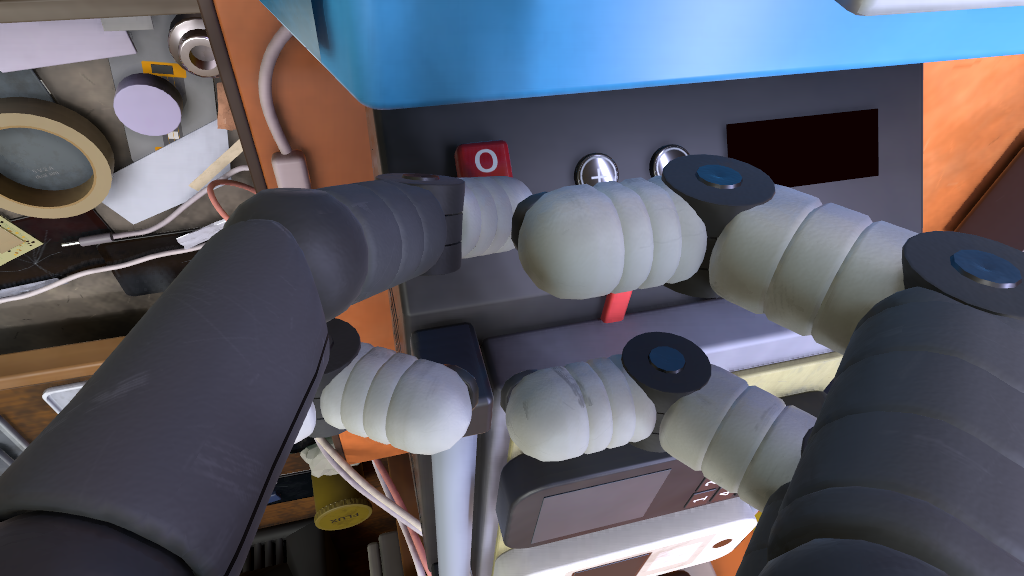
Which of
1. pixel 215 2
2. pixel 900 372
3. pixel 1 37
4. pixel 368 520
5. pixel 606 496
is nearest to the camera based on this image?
pixel 900 372

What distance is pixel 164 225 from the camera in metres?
0.483

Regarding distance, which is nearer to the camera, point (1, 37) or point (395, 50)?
point (395, 50)

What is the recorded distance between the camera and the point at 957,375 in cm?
5.9

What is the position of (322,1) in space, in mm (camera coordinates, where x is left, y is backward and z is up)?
(31, -104, 47)

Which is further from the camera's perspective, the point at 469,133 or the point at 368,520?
the point at 368,520

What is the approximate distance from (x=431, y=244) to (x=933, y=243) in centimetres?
7.0

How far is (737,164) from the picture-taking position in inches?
3.77

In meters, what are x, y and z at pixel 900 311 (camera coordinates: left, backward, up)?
(-0.043, -0.070, -0.003)

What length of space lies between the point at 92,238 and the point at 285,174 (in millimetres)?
367

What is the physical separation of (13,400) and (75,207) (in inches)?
6.72

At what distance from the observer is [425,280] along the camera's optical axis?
149 mm

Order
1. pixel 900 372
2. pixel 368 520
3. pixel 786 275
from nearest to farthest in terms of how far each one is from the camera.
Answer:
pixel 900 372 < pixel 786 275 < pixel 368 520

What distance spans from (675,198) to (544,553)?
18.0 cm

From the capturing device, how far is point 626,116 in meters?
0.155

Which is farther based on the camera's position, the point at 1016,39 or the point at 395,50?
the point at 1016,39

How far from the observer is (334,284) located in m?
0.080

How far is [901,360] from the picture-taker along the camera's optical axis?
62 mm

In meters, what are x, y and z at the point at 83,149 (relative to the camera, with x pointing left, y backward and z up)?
(0.273, -0.403, 0.088)

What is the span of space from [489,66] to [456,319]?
0.066 m

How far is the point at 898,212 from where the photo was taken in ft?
0.585

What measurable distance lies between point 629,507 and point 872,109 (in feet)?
0.437

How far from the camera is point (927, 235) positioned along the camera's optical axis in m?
0.080
